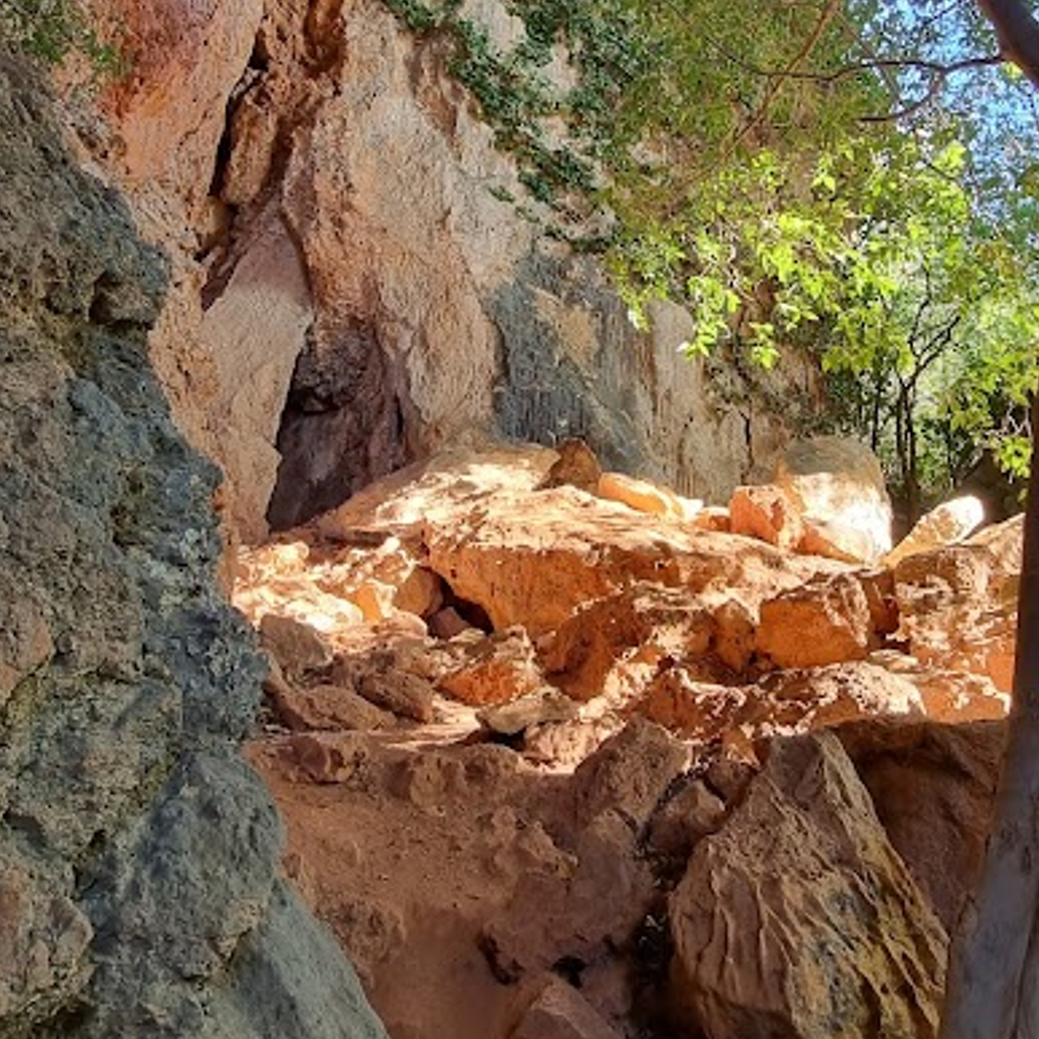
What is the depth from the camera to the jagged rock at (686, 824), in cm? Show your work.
Opposite edges: (650, 854), (713, 790)
Real span across the line of sight ≈ 30.5 cm
Apparent span = √((713 − 650)² + (854 − 790)²) = 90 px
Focal length ≈ 1170 px
Distance from the camera = focal length × real span / apparent span = 1170 × 30.5 / 90 = 396.5 cm
